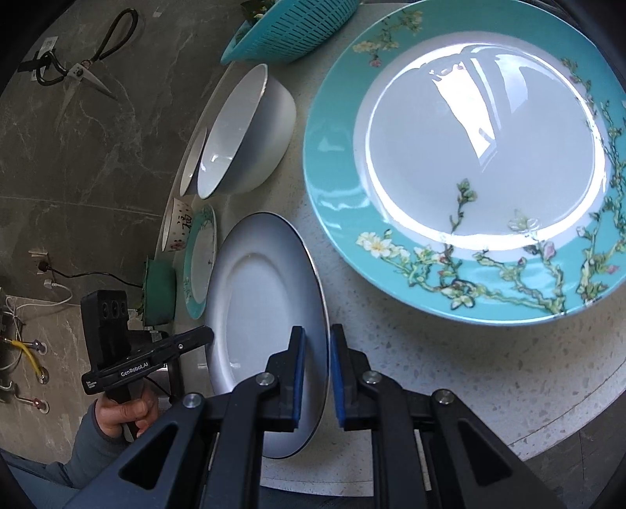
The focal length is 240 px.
Please report the distance between the lens and the point at (350, 225). (in centimeters) Leave out the unit.
12
Please report the distance between the lens and the point at (313, 238). (in centimeters) Leave out the unit.
18
Please report the distance between the lens and the point at (294, 385). (in centimeters) Leave out the unit.
8
Please report the distance between the lens and the point at (376, 385). (in centimeters) Leave out the unit.
7
Please report the distance between the lens and the point at (191, 186). (in centimeters) Leave out the unit.
29
Please report the distance between the lens and the point at (505, 238). (in centimeters) Leave out the unit.
8
Depth estimate for the point at (146, 338), please. (in centimeters) Leave out the unit.
47
Please determine how far apart the point at (376, 385) and the point at (294, 385) are. (in centimeters) Leave out the unit.
3
